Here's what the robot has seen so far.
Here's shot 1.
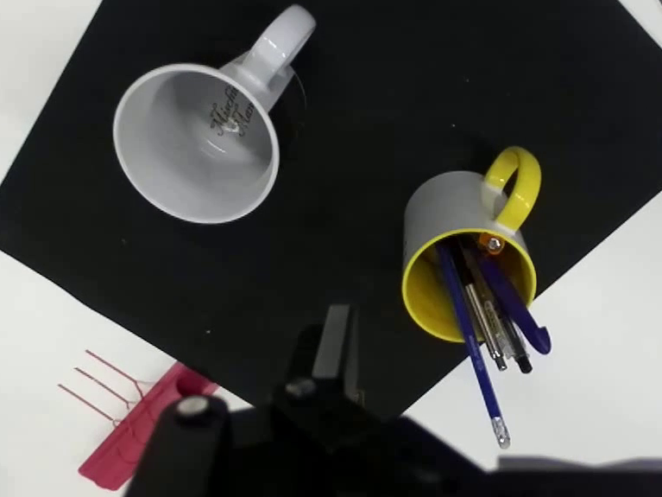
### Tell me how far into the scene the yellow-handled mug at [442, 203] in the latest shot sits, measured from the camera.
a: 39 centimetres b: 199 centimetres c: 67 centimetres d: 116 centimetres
a: 39 centimetres

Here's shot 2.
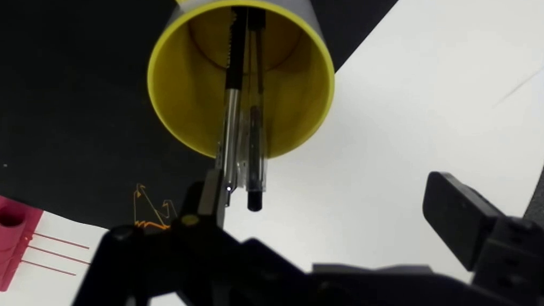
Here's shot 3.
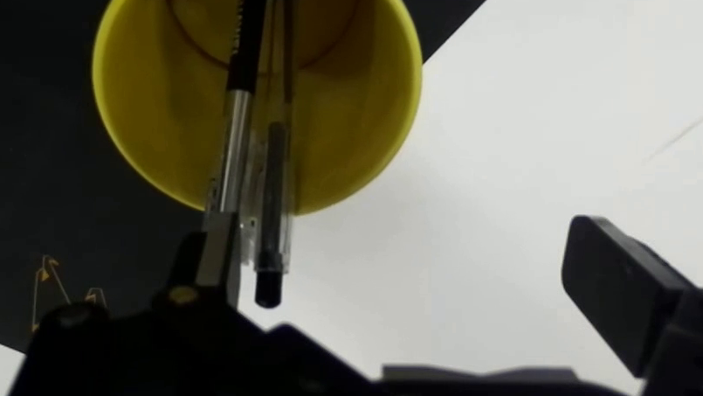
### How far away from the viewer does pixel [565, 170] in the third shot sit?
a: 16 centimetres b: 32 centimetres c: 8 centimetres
b: 32 centimetres

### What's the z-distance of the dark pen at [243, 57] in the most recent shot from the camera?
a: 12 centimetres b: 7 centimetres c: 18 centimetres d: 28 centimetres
c: 18 centimetres

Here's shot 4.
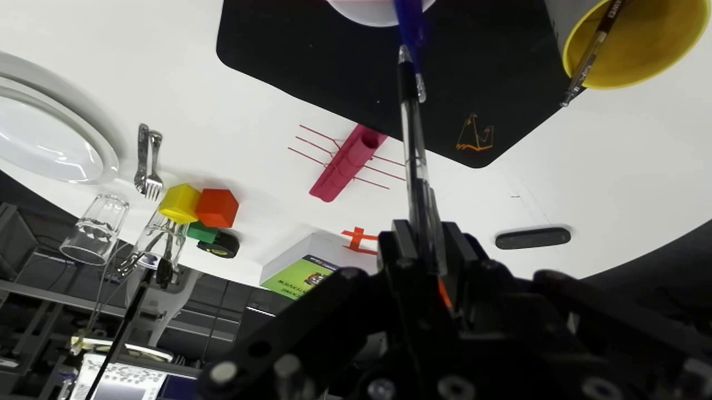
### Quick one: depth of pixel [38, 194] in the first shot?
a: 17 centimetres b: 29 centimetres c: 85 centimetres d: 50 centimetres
d: 50 centimetres

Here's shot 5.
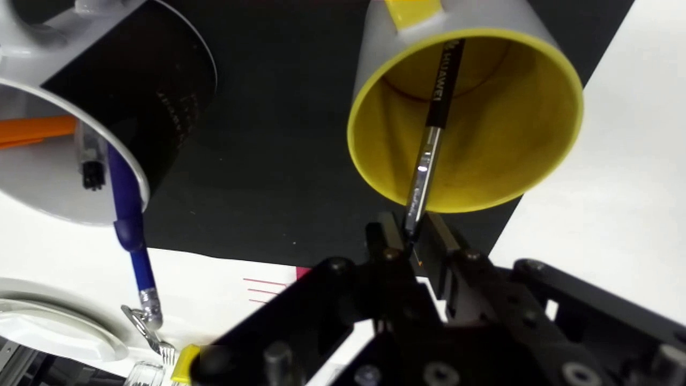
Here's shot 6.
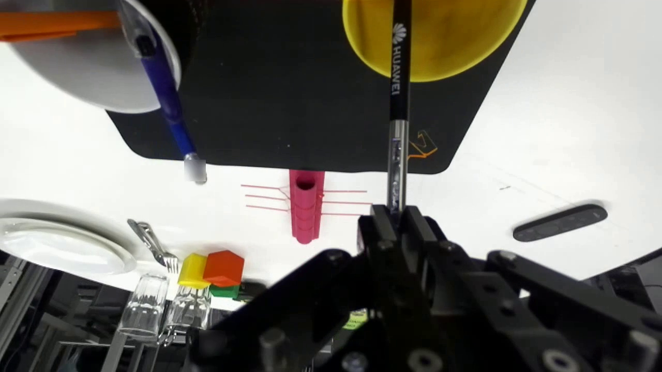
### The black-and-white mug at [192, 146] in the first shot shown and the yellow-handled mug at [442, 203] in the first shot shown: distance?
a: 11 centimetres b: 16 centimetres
b: 16 centimetres

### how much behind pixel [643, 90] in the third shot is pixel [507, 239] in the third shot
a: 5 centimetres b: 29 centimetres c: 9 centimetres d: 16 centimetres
a: 5 centimetres

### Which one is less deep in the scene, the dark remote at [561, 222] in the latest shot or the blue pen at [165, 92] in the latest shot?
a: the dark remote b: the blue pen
b: the blue pen

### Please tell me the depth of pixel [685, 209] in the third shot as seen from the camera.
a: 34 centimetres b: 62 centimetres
a: 34 centimetres

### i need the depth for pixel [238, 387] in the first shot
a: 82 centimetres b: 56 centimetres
b: 56 centimetres

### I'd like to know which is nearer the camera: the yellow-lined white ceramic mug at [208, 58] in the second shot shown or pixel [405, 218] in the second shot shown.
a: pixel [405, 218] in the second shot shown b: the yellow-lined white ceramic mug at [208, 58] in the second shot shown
b: the yellow-lined white ceramic mug at [208, 58] in the second shot shown

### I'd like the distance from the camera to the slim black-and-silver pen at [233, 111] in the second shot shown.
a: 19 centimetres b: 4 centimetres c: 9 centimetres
a: 19 centimetres

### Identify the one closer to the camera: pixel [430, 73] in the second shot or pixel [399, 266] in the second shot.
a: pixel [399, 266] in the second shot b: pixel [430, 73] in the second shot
b: pixel [430, 73] in the second shot

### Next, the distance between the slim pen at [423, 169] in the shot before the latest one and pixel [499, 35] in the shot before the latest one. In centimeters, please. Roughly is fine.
6 centimetres.

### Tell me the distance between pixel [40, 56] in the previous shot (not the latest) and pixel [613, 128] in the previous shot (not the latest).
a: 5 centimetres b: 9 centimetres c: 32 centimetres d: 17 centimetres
c: 32 centimetres

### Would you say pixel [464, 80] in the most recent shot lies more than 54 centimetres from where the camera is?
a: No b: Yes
a: No

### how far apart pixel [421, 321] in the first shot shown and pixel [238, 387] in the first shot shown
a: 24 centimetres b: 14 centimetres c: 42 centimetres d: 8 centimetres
a: 24 centimetres

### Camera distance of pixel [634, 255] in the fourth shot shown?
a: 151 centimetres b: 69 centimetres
b: 69 centimetres

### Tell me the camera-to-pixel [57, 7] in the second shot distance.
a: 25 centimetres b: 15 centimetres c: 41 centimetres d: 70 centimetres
a: 25 centimetres

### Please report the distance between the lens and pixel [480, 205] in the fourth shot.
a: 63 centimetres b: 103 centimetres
a: 63 centimetres

